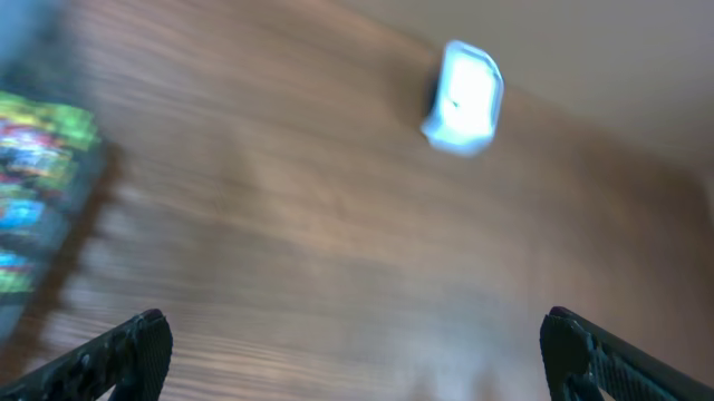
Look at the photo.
what sideways move puts the gripper in line with the colourful printed packet at pixel column 31, row 201? Answer in a sentence.
Taken left-right from the claw, the colourful printed packet at pixel column 31, row 201 is located 27.8 cm left.

How far forward until the jaws are level with the colourful printed packet at pixel column 31, row 201? Answer in a sentence.
Along where the gripper points, the separation between its tips and the colourful printed packet at pixel column 31, row 201 is 20.3 cm.

